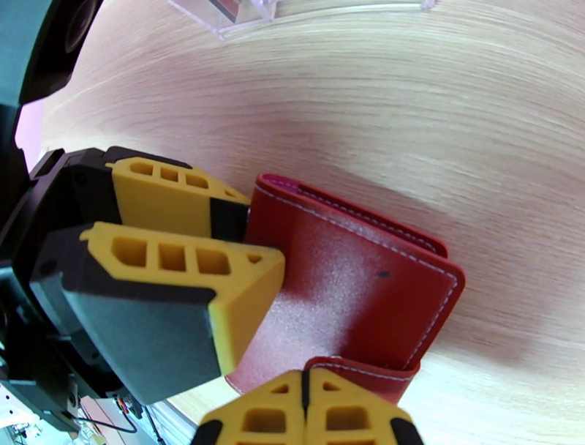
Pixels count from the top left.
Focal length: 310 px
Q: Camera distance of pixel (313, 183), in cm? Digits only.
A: 11
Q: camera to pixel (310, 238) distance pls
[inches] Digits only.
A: 4
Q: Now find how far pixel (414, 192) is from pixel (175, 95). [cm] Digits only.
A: 13
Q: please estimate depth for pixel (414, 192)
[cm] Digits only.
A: 9
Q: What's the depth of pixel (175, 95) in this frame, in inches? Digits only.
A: 6
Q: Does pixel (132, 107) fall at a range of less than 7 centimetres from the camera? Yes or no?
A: No
